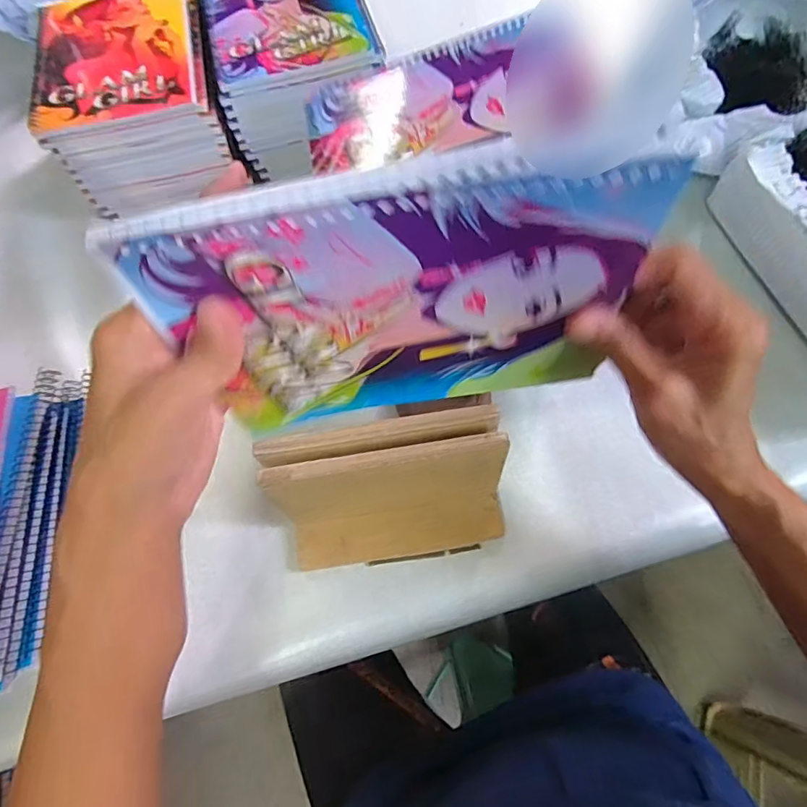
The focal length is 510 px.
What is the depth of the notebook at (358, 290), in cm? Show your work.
Opposite edges: (112, 264), (692, 168)
Physical size: about 26.0 cm
Apparent size = sqrt((692 - 112)^2 + (264 - 168)^2) = 588 px
Depth = focal length * physical size / apparent size = 510 * 26.0 / 588 = 22.6 cm
